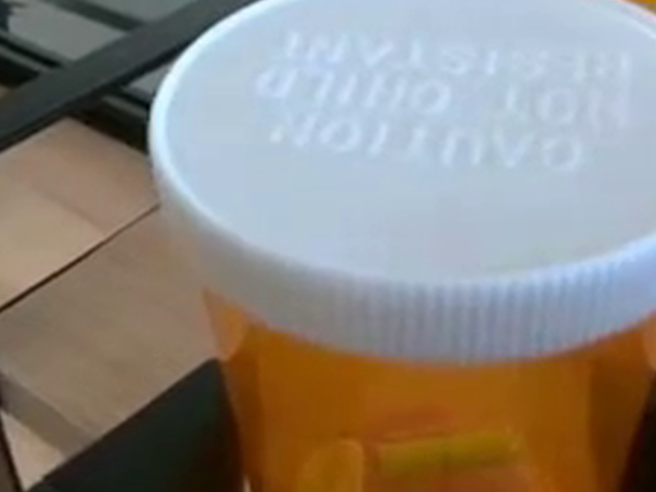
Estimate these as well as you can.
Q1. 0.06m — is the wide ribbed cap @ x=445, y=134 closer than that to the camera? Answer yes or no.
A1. no

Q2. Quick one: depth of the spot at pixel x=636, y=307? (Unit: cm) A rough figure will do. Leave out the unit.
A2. 7

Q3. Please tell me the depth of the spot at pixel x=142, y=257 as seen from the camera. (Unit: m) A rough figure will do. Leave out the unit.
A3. 0.16

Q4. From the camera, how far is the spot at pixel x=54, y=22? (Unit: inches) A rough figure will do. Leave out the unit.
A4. 97

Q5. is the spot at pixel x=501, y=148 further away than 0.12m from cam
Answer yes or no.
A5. no

